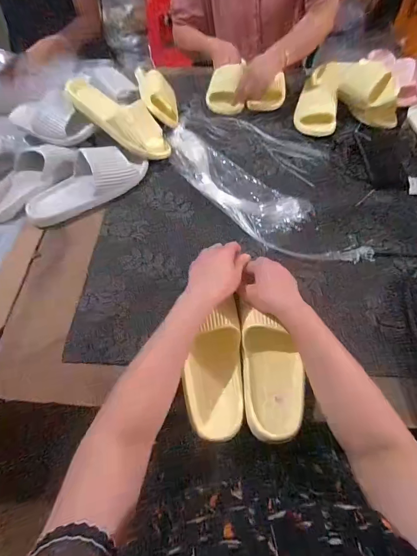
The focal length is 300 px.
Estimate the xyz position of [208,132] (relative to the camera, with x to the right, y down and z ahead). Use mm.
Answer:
(-1, -371, 777)

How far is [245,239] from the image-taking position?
606mm

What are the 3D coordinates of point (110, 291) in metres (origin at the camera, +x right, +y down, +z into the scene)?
(-0.181, 0.024, 0.560)

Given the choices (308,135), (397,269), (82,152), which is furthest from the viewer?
(308,135)

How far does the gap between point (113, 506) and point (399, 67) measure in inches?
45.15

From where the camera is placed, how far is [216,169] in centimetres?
69.8

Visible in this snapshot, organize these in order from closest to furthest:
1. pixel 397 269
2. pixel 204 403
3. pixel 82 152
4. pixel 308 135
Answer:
pixel 204 403 → pixel 397 269 → pixel 82 152 → pixel 308 135

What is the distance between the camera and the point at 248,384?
45.7 cm

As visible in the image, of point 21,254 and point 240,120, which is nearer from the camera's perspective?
point 21,254

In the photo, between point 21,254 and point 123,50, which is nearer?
point 21,254

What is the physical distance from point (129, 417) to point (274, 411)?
208 mm

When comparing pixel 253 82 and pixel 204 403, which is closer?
pixel 204 403

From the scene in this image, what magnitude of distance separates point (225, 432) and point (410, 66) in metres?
1.020

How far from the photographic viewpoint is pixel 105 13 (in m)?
2.062

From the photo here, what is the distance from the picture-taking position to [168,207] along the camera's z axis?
0.662 metres

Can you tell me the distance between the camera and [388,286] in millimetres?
545

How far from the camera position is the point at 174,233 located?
2.059ft

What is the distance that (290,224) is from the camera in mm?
619

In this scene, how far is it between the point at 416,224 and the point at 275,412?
46.9 cm

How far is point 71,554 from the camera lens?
228 mm

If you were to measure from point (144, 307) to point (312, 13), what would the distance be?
889mm

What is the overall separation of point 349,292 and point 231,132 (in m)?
0.497

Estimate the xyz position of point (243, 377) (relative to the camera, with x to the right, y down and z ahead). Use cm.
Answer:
(5.3, 15.2, 46.4)
